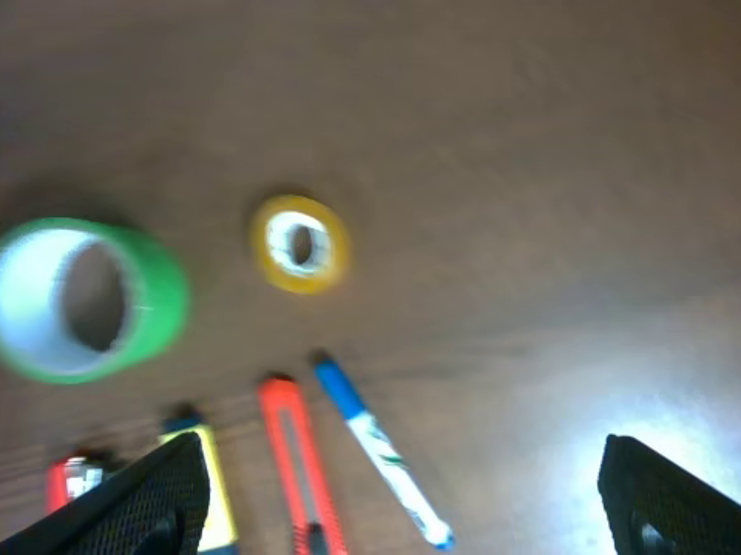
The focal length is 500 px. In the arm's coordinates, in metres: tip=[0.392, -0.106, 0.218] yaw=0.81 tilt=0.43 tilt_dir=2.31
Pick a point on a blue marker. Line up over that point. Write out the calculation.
Blue marker: at (338, 386)
Going straight down, the gripper lands at: (397, 330)
Gap right in the image ≈ -0.035 m
Gap up in the image ≈ -0.034 m
Image right, in the arm's axes = (cos(yaw), sin(yaw)) = (cos(0.81), sin(0.81)) = (0.689, 0.724)
Image up, in the arm's axes = (-sin(yaw), cos(yaw)) = (-0.724, 0.689)
Move = gap right · image right + gap up · image up = -0.035 · (0.689, 0.724) + (-0.034) · (-0.724, 0.689) = (0.001, -0.049) m
Goal = tip + move = (0.392, -0.106) + (0.001, -0.049) = (0.393, -0.155) m
Distance to move = √(0.001² + (-0.049)²) = 0.049 m
Already lined up (within 0.02 m)? 0.049 ≥ 0.02, so no
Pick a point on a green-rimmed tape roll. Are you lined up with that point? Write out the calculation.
Green-rimmed tape roll: at (33, 341)
Going straight down, the gripper lands at: (397, 330)
Gap right in the image ≈ -0.208 m
Gap up in the image ≈ -0.005 m
Image right, in the arm's axes = (cos(yaw), sin(yaw)) = (cos(0.81), sin(0.81)) = (0.689, 0.724)
Image up, in the arm's axes = (-sin(yaw), cos(yaw)) = (-0.724, 0.689)
Move = gap right · image right + gap up · image up = -0.208 · (0.689, 0.724) + (-0.005) · (-0.724, 0.689) = (-0.140, -0.154) m
Goal = tip + move = (0.392, -0.106) + (-0.140, -0.154) = (0.252, -0.260) m
Distance to move = √((-0.140)² + (-0.154)²) = 0.208 m
Lined up (within 0.02 m)? 0.208 ≥ 0.02, so no
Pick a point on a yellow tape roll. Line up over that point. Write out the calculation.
Yellow tape roll: at (290, 215)
Going straight down, the gripper lands at: (397, 330)
Gap right in the image ≈ -0.064 m
Gap up in the image ≈ 0.070 m
Image right, in the arm's axes = (cos(yaw), sin(yaw)) = (cos(0.81), sin(0.81)) = (0.689, 0.724)
Image up, in the arm's axes = (-sin(yaw), cos(yaw)) = (-0.724, 0.689)
Move = gap right · image right + gap up · image up = -0.064 · (0.689, 0.724) + 0.070 · (-0.724, 0.689) = (-0.095, 0.002) m
Goal = tip + move = (0.392, -0.106) + (-0.095, 0.002) = (0.297, -0.104) m
Distance to move = √((-0.095)² + 0.002²) = 0.095 m
Already lined up (within 0.02 m)? 0.095 ≥ 0.02, so no
